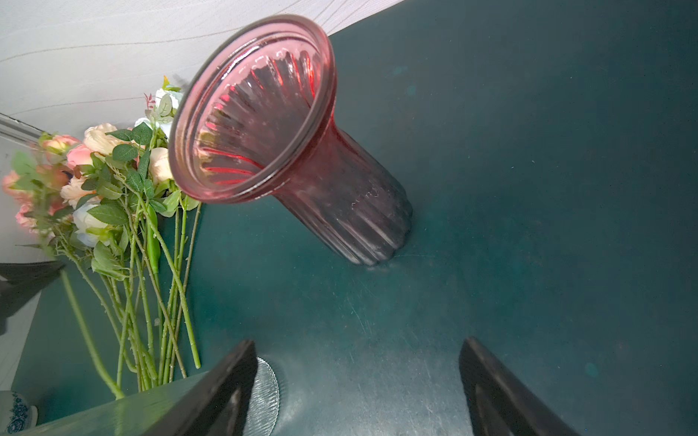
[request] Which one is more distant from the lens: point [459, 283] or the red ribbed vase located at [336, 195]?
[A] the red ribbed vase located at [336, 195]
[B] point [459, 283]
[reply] B
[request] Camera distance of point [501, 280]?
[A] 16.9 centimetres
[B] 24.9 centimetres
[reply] B
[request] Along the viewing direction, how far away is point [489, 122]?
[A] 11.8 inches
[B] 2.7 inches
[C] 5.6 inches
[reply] A
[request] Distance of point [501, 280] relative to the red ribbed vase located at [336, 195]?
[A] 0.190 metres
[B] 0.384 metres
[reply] A
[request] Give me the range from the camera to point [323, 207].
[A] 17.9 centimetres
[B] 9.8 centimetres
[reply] A
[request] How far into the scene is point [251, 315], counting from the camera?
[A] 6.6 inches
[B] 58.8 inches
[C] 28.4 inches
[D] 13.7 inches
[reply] D
